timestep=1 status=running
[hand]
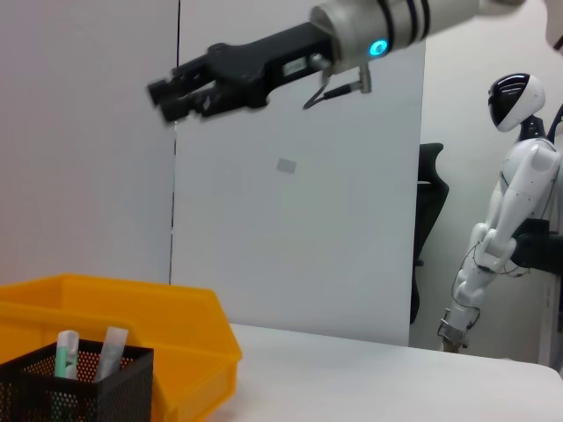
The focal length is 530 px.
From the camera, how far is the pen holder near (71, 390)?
31.3 cm

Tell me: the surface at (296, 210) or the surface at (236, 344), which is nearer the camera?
The surface at (236, 344)

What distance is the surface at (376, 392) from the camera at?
60.0 cm

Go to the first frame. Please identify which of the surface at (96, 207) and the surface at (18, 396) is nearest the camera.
The surface at (18, 396)

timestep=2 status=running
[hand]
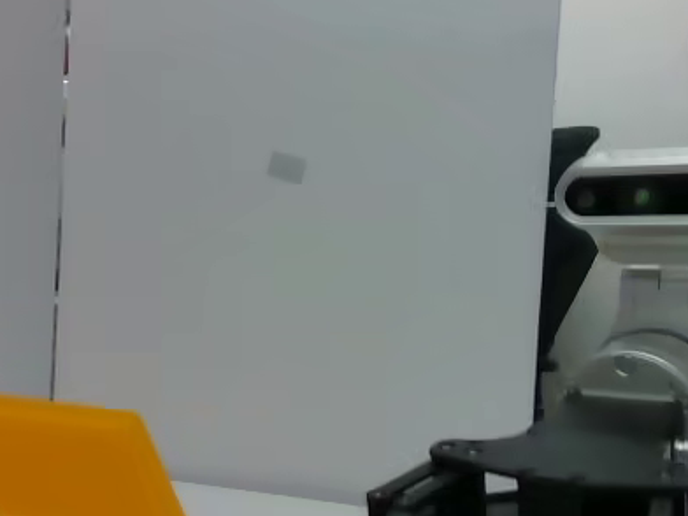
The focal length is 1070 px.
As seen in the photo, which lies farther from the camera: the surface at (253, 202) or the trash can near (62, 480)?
The surface at (253, 202)

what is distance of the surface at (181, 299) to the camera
86.2 cm

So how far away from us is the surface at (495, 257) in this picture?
81.3 cm

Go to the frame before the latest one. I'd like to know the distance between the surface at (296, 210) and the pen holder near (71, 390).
55.9 cm

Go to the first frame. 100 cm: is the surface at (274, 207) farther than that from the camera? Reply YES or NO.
NO

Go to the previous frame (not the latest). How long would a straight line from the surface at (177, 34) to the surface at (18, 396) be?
68.3 cm

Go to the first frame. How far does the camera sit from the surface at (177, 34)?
87.5 cm

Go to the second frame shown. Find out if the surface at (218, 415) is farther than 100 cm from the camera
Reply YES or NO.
NO

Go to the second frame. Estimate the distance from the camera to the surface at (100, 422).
52.1 cm

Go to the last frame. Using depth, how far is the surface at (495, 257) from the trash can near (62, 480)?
39.9 cm

